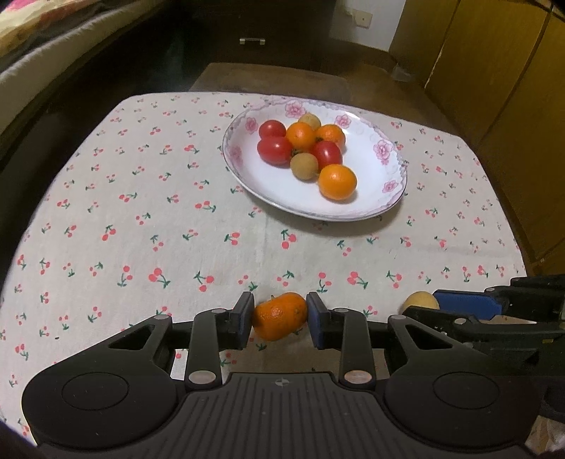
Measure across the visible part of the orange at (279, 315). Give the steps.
Actual span ≈ 2.2 cm
Edges: (270, 299), (289, 333)
Apparent span = √((289 - 270)² + (333 - 299)²) = 39 px
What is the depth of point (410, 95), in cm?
101.6
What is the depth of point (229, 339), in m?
0.104
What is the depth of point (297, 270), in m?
0.213
